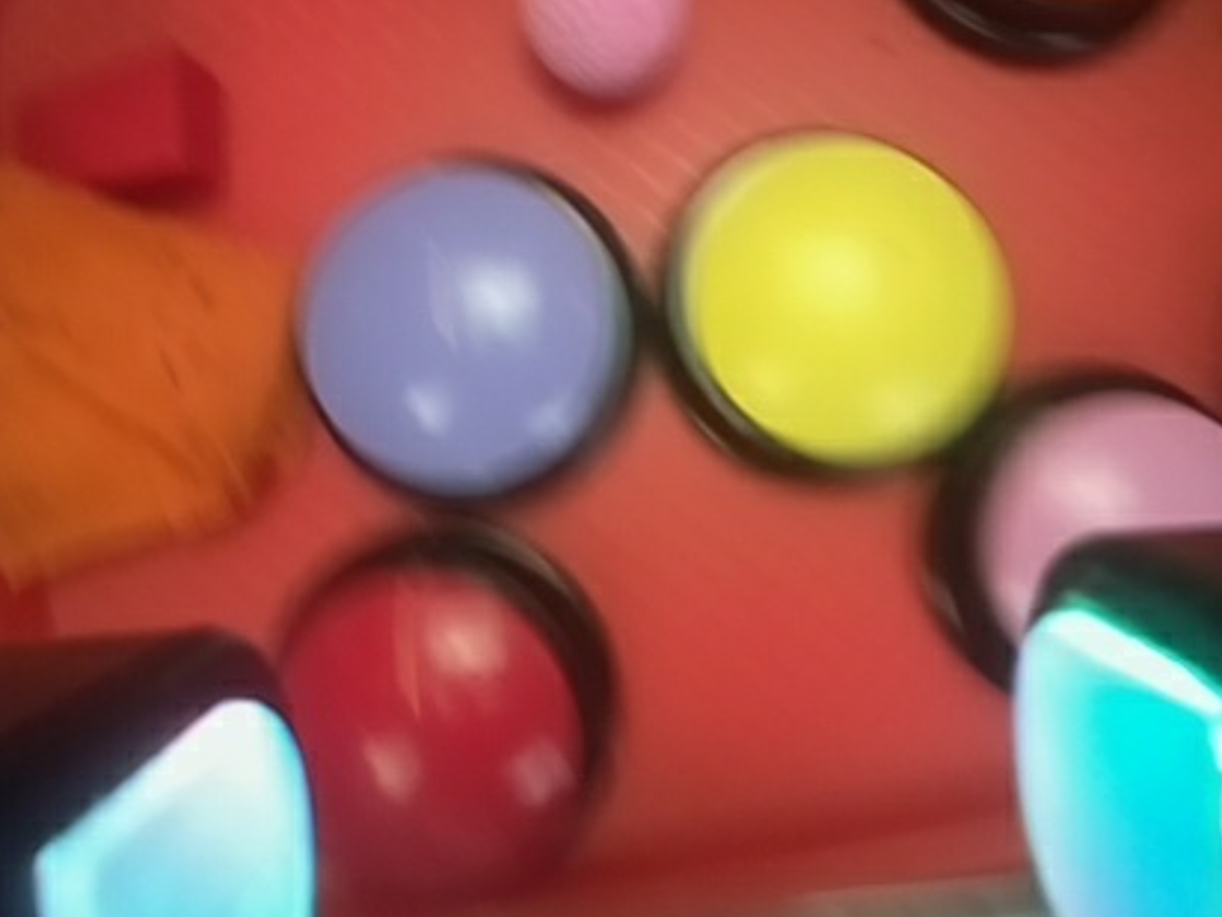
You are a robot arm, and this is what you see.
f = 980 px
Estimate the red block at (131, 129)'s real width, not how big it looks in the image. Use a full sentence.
To fit around the red block at (131, 129), the fingers should spread 36 mm.
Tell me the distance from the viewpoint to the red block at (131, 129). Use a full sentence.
The range from the camera to the red block at (131, 129) is 243 mm.
